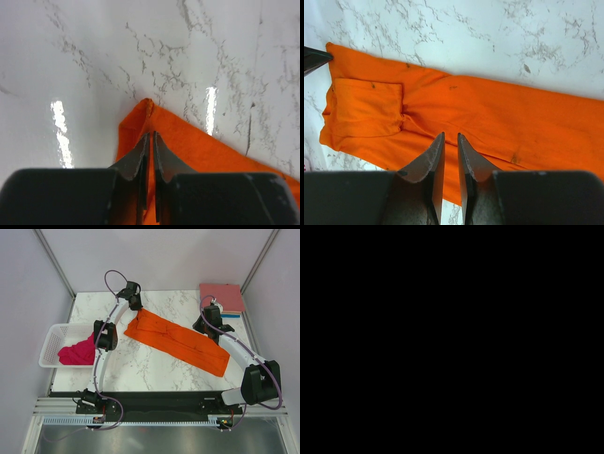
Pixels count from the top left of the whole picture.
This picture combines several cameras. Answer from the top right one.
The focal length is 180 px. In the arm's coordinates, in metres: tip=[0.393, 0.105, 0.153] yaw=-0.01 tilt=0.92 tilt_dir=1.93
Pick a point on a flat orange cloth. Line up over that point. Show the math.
Flat orange cloth: pixel (491, 108)
Where the gripper would land: (490, 124)
Offset right in the picture ≈ 0.002 m
Offset up in the picture ≈ 0.024 m
Picture right, in the arm's axes = (cos(yaw), sin(yaw)) = (cos(-0.01), sin(-0.01)) = (1.000, -0.010)
Picture up, in the arm's axes = (-sin(yaw), cos(yaw)) = (0.010, 1.000)
Move = offset right · picture right + offset up · picture up = 0.002 · (1.000, -0.010) + 0.024 · (0.010, 1.000) = (0.002, 0.024) m
Goal = tip + move = (0.393, 0.105) + (0.002, 0.024) = (0.395, 0.129) m
Length of the move = √(0.002² + 0.024²) = 0.024 m
Lined up before moving (within 0.02 m)? 0.024 ≥ 0.02, so no
